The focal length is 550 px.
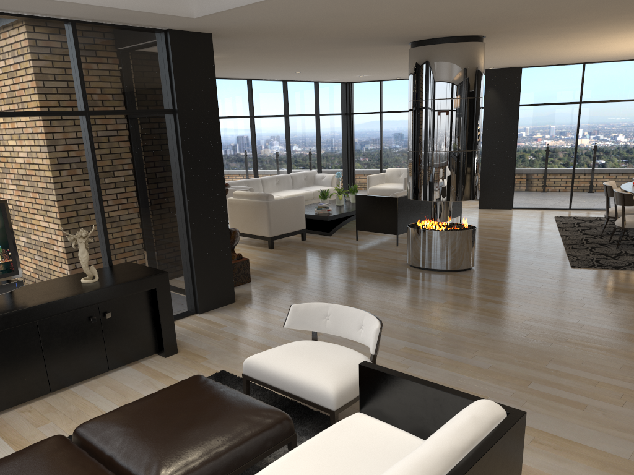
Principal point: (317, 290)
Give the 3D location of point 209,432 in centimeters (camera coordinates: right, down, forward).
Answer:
(-52, 69, 263)

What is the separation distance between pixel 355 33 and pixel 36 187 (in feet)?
11.3

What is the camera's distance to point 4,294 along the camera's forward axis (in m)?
4.08

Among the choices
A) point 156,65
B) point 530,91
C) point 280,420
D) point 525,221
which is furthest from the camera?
point 530,91

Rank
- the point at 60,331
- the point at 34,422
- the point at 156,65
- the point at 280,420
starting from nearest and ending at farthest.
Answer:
the point at 280,420
the point at 34,422
the point at 60,331
the point at 156,65

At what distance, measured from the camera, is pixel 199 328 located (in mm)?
5325

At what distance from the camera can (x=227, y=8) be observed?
4.21m

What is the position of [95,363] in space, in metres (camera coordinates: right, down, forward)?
(-1.74, 0.58, 4.29)

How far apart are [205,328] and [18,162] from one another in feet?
6.97

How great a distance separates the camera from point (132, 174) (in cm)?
501

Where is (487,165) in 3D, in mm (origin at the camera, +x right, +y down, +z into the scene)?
(3477, -2538, 11142)

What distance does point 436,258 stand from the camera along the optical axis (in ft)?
22.6

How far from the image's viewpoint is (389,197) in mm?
8289

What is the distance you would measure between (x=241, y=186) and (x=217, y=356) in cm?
609

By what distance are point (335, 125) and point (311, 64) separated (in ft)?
14.7

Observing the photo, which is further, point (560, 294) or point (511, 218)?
point (511, 218)

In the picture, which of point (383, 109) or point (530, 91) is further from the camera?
point (383, 109)

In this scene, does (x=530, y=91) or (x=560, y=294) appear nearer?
(x=560, y=294)

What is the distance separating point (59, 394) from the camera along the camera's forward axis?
13.5 feet

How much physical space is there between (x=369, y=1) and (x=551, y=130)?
7808 mm

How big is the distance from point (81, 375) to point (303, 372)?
77.8 inches

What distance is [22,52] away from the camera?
164 inches

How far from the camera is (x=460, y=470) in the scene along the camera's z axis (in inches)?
72.2
